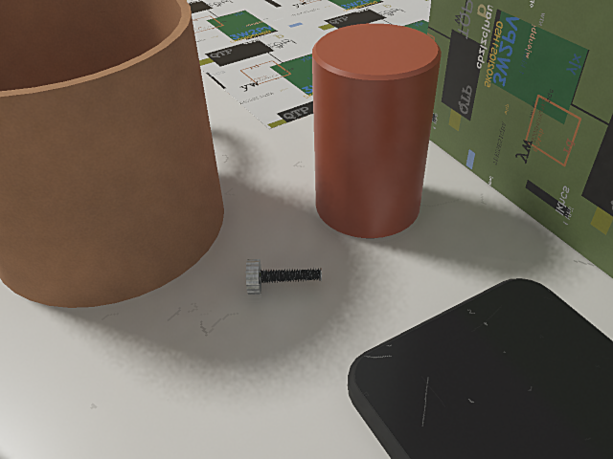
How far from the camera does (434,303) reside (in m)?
0.185

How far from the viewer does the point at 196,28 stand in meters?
0.366

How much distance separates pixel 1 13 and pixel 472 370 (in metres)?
0.198

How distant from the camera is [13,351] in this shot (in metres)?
0.176

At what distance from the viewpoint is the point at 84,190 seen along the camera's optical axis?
159mm

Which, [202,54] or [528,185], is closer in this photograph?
[528,185]

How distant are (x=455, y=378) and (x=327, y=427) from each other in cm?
3.8

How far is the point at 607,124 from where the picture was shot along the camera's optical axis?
17.2 cm

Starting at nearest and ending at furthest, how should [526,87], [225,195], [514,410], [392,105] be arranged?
[514,410] → [392,105] → [526,87] → [225,195]

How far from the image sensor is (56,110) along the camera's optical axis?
0.142 metres

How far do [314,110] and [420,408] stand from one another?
102 mm

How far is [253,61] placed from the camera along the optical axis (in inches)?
12.84

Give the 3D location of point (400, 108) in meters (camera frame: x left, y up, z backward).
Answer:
(-0.029, 0.038, -0.173)

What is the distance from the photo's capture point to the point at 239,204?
0.228 metres

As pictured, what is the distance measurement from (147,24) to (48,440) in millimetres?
144

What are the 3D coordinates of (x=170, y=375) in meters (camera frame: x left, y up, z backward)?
(0.041, -0.044, -0.168)

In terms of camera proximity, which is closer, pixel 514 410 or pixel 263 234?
pixel 514 410
